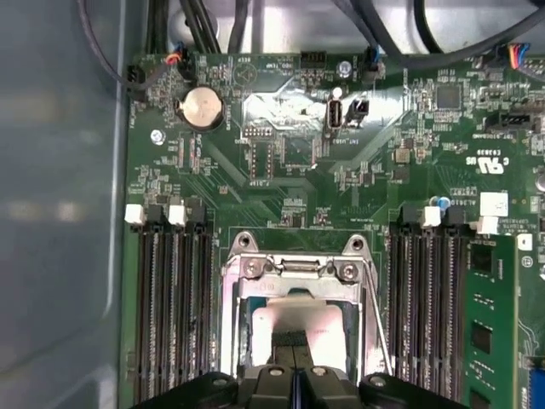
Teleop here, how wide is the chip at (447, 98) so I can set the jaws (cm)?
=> Around 1.2 cm
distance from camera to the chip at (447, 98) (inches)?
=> Around 6.6 in
